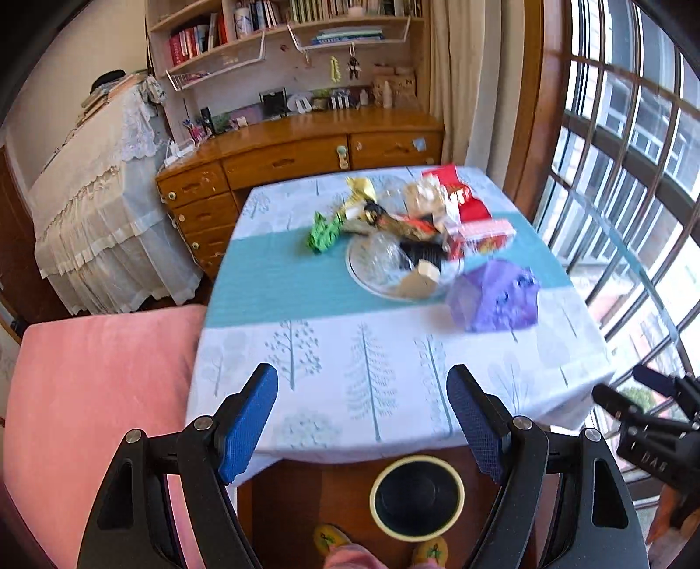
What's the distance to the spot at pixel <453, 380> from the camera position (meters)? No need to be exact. 0.10 meters
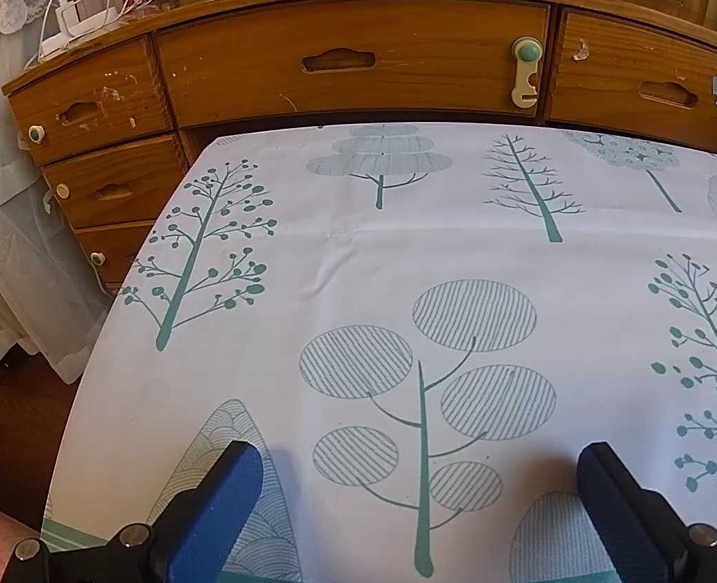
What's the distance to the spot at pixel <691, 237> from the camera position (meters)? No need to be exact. 0.17 meters
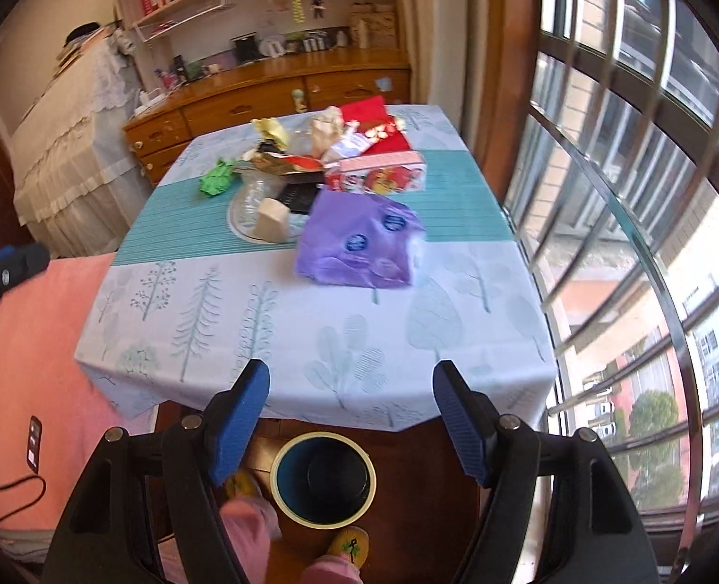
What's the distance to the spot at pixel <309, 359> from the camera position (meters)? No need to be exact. 0.27 meters
